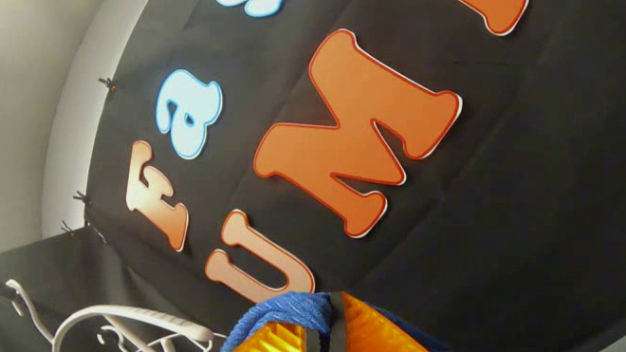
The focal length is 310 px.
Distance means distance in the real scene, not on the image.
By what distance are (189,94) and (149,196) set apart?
389 mm

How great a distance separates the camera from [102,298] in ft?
2.604

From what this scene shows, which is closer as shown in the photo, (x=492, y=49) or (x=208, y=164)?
(x=492, y=49)

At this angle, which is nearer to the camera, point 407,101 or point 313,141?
point 407,101

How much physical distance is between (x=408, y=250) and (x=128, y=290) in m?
0.869

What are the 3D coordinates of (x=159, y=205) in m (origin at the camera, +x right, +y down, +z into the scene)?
(-0.470, 0.106, 0.846)

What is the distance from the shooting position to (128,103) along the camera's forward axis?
34.26 inches

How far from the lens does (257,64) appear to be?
0.644 m

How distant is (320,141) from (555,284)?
2.228 ft

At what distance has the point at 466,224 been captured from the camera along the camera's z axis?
0.546 meters

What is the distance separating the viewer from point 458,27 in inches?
18.03

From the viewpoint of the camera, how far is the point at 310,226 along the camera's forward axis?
2.185 ft

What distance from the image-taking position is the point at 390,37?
51.6 centimetres

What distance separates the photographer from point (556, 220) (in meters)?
0.474

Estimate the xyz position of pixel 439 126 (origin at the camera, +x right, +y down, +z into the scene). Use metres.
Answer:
(0.235, -0.103, 0.522)

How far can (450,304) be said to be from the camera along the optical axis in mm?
597

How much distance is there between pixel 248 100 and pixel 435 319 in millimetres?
746

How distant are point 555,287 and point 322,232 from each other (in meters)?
0.597

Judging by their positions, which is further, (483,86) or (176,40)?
(176,40)

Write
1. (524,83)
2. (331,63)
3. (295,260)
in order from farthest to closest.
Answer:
1. (295,260)
2. (331,63)
3. (524,83)

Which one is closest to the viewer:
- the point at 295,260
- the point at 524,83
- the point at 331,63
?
the point at 524,83

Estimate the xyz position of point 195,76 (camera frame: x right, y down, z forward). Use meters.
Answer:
(-0.315, -0.299, 0.729)

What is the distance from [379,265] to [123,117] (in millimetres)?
951
